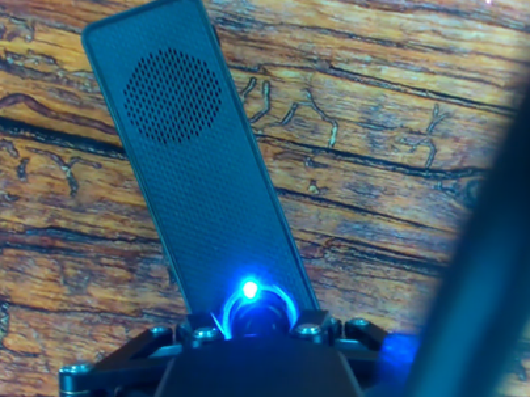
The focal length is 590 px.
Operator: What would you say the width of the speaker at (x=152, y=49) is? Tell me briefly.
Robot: The width of the speaker at (x=152, y=49) is 0.057 m.
